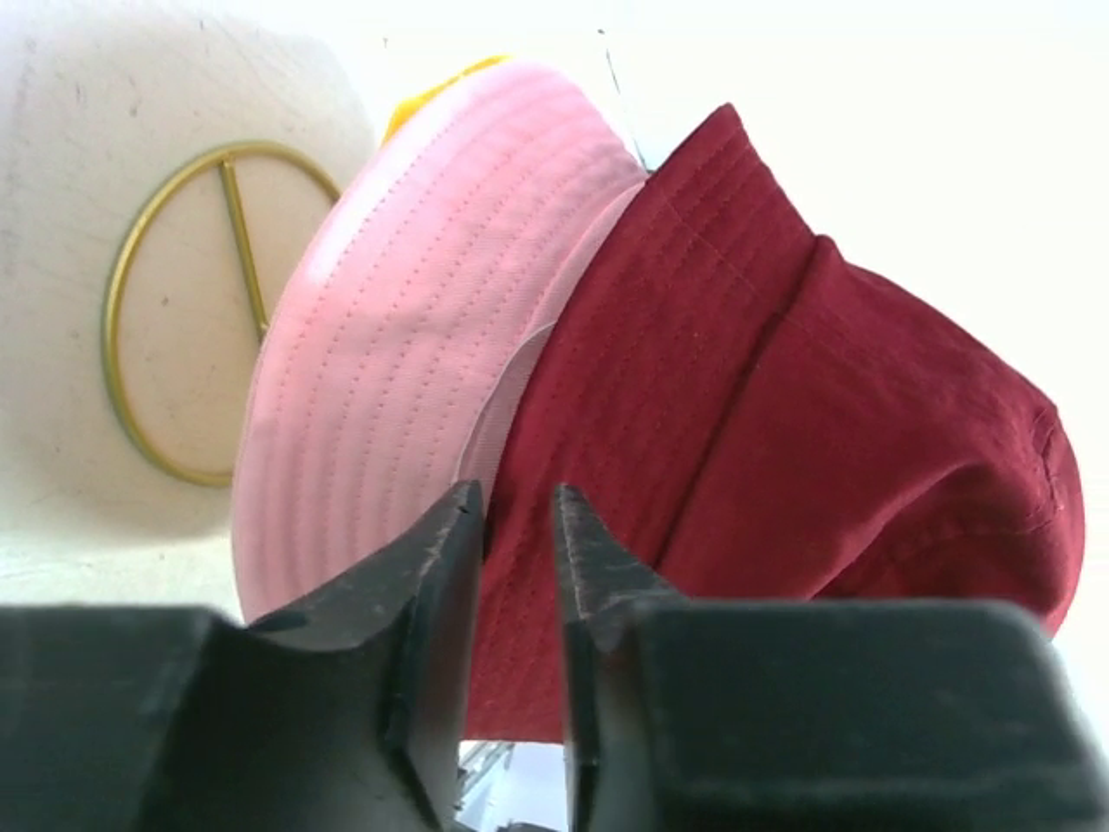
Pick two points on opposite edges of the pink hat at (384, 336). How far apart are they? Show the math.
Real span ≈ 5.4 cm
Opposite edges: (287, 288), (515, 402)
Span in pixels = √((515 − 287)² + (402 − 288)²) = 255 px
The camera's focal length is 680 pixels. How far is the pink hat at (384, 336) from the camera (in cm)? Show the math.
Depth = focal length × real span / span in pixels = 680 × 5.4 / 255 = 14.4 cm
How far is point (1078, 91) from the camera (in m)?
0.533
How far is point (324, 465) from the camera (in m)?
0.155
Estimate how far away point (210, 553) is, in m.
0.299
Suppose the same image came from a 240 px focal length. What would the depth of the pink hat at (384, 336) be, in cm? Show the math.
Depth = focal length × real span / span in pixels = 240 × 5.4 / 255 = 5.1 cm
